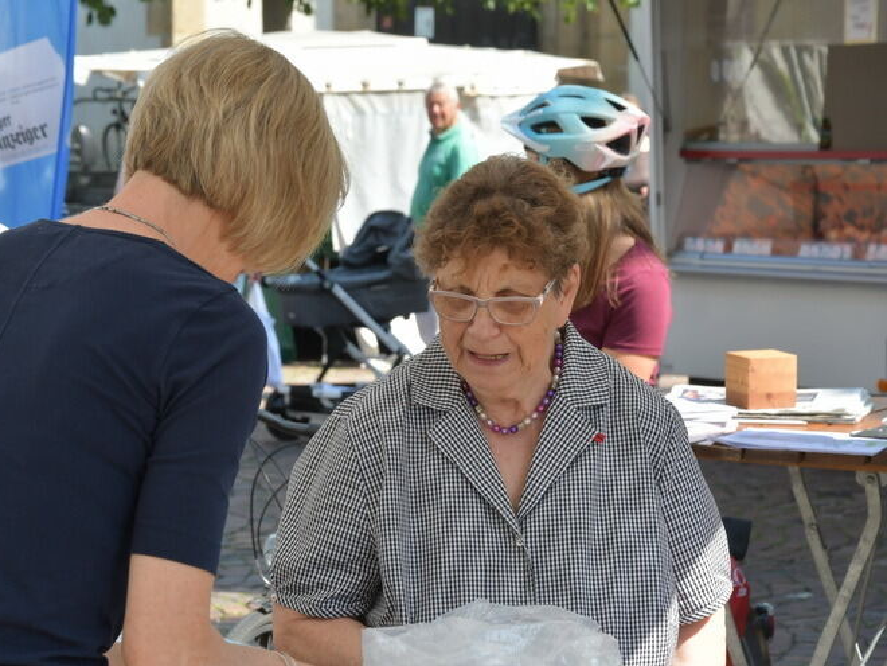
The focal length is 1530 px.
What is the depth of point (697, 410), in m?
4.250
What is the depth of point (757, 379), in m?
4.332
